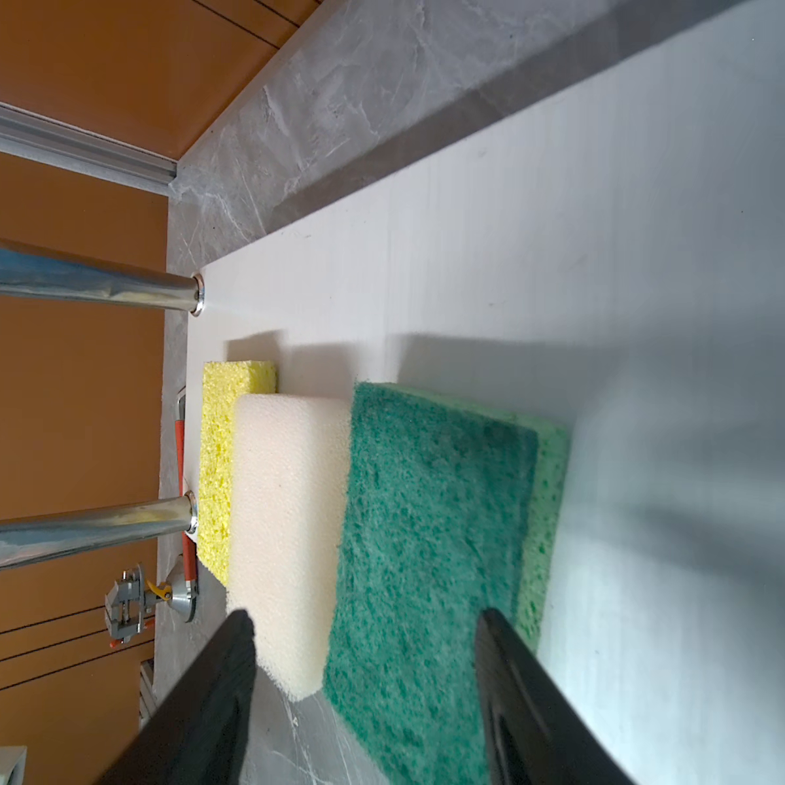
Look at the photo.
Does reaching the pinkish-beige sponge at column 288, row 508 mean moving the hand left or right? Left.
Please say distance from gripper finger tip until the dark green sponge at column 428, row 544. Approx. 3.7 cm.
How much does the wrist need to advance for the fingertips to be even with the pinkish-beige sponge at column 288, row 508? Approx. 8.2 cm.
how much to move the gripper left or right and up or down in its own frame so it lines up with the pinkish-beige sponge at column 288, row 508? Left 3.4 cm, then down 4.0 cm.
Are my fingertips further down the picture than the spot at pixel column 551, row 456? Yes.
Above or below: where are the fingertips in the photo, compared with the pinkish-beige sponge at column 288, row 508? Below.
